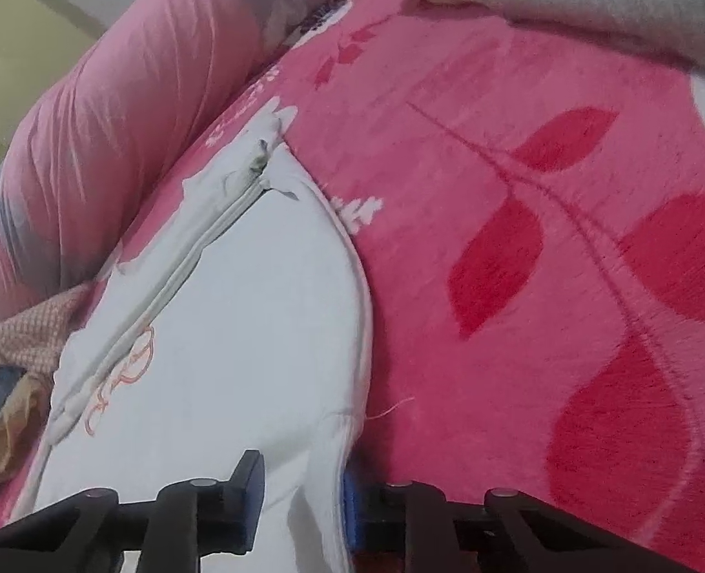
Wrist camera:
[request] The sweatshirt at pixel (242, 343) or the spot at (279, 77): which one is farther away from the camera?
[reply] The spot at (279, 77)
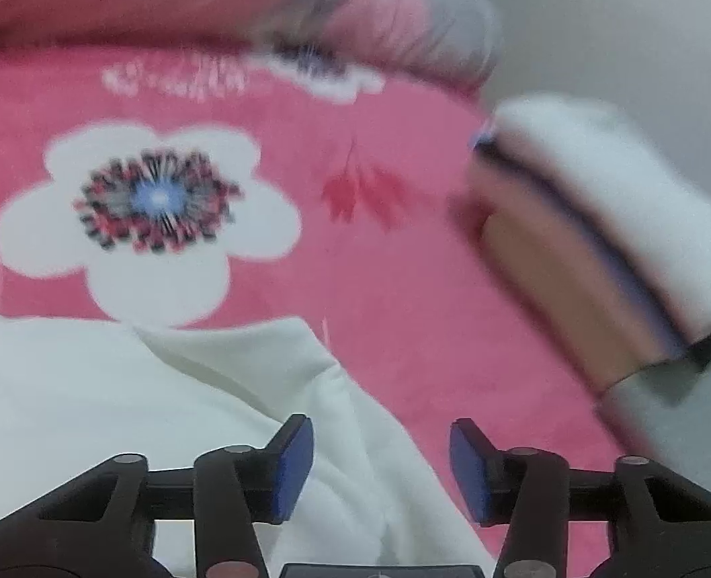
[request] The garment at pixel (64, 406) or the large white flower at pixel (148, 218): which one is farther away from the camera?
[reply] The large white flower
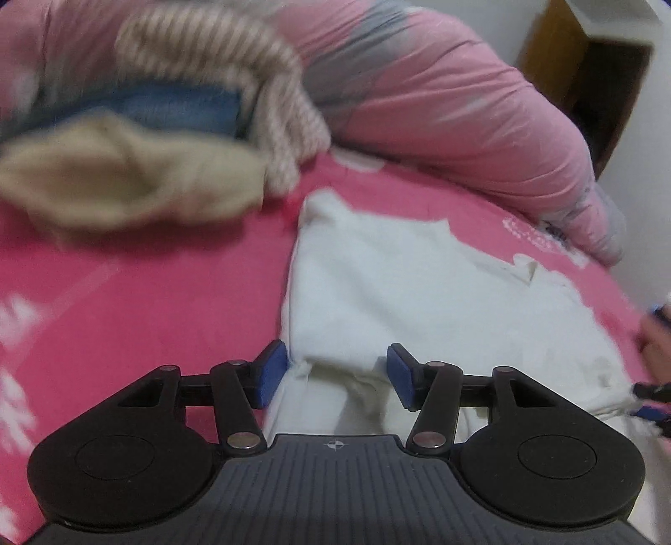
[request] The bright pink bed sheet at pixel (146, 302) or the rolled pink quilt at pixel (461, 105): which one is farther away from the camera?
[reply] The rolled pink quilt
